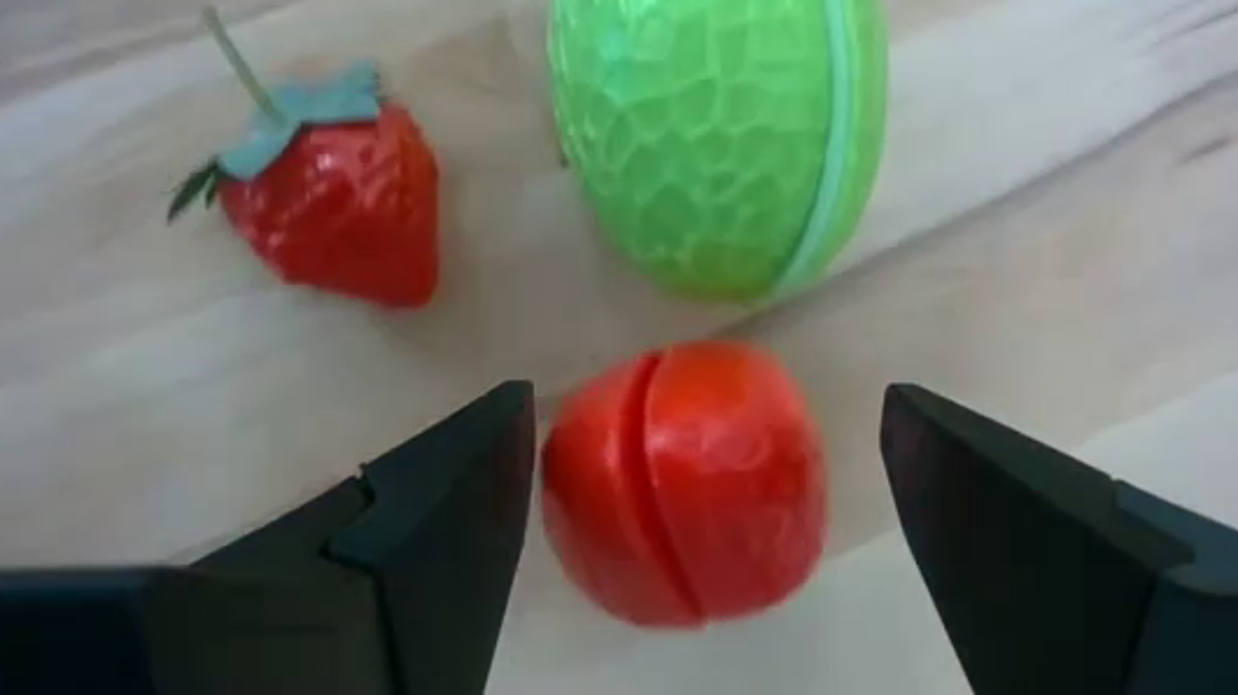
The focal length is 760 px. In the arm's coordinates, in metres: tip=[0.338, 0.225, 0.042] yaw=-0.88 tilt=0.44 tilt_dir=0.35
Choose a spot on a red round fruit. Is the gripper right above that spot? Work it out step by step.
Red round fruit: pixel (684, 483)
Going straight down, the gripper lands at: (712, 414)
Error right in the image ≈ -0.005 m
Error up in the image ≈ -0.009 m
Image right, in the arm's axes = (cos(yaw), sin(yaw)) = (cos(-0.88), sin(-0.88)) = (0.637, -0.771)
Image up, in the arm's axes = (-sin(yaw), cos(yaw)) = (0.771, 0.637)
Move = error right × image right + error up × image up = -0.005 × (0.637, -0.771) + (-0.009) × (0.771, 0.637) = (-0.010, -0.002) m
Goal = tip + move = (0.338, 0.225) + (-0.010, -0.002) = (0.328, 0.223) m
Distance to move = √((-0.010)² + (-0.002)²) = 0.010 m
Lined up (within 0.02 m)? 0.010 < 0.02, so yes
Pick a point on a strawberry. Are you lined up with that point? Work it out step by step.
Strawberry: pixel (329, 201)
Going straight down, the gripper lands at: (712, 414)
Error right in the image ≈ -0.053 m
Error up in the image ≈ 0.030 m
Image right, in the arm's axes = (cos(yaw), sin(yaw)) = (cos(-0.88), sin(-0.88)) = (0.637, -0.771)
Image up, in the arm's axes = (-sin(yaw), cos(yaw)) = (0.771, 0.637)
Move = error right × image right + error up × image up = -0.053 × (0.637, -0.771) + 0.030 × (0.771, 0.637) = (-0.011, 0.060) m
Goal = tip + move = (0.338, 0.225) + (-0.011, 0.060) = (0.327, 0.285) m
Distance to move = √((-0.011)² + 0.060²) = 0.061 m
Lined up (within 0.02 m)? 0.061 ≥ 0.02, so no
